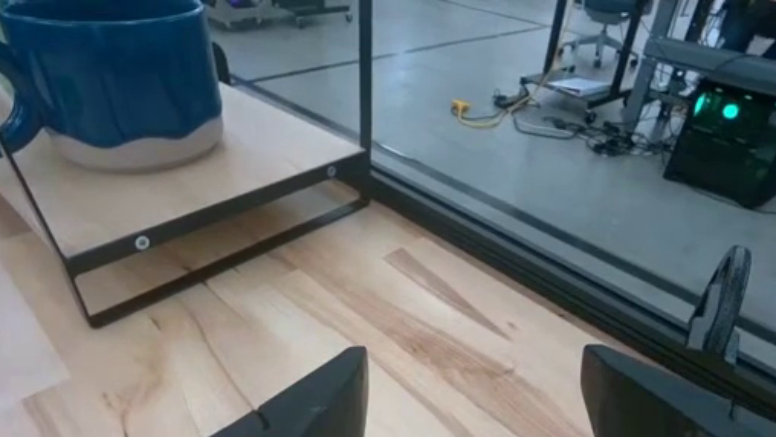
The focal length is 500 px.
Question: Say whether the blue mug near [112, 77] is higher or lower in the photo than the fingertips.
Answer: higher

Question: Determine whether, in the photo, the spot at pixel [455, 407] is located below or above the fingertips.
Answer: below

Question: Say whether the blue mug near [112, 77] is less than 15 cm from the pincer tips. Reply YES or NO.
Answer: NO

